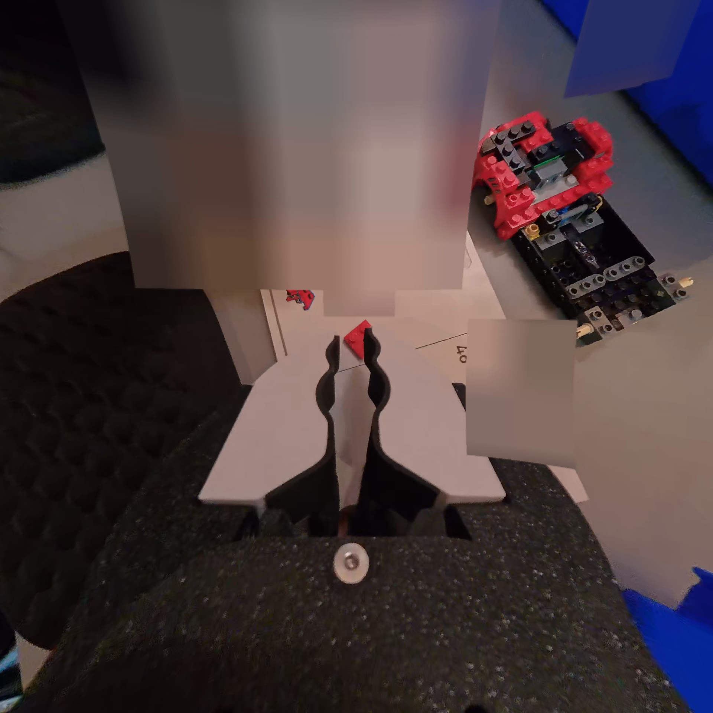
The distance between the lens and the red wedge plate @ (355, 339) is 6.4 inches.
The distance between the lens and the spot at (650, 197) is 7.1 inches.
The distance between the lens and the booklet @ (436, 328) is 6.5 inches.
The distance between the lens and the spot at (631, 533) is 5.6 inches.
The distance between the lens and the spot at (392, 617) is 1.7 inches.
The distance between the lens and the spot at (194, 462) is 2.8 inches.
